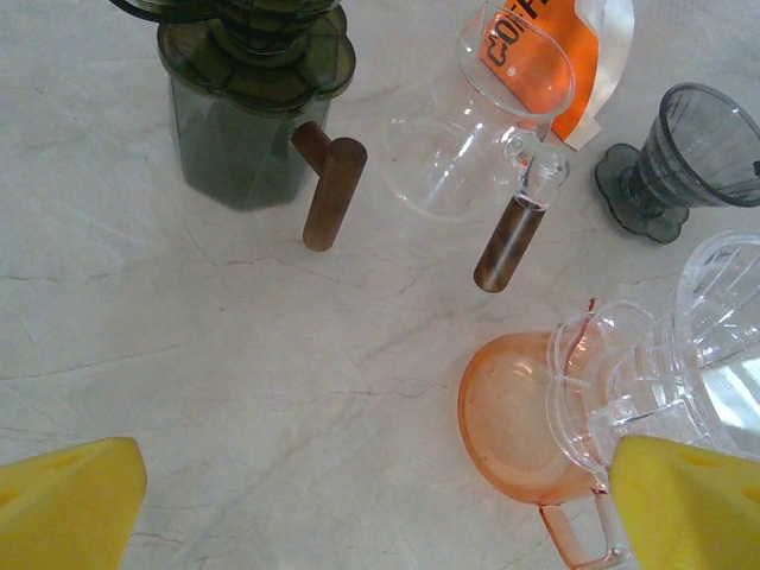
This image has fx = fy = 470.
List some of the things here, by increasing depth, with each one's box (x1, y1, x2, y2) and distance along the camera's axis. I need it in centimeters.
- dark green glass pitcher: [110, 0, 366, 251], 21.3 cm
- clear glass pitcher: [379, 2, 575, 221], 36.8 cm

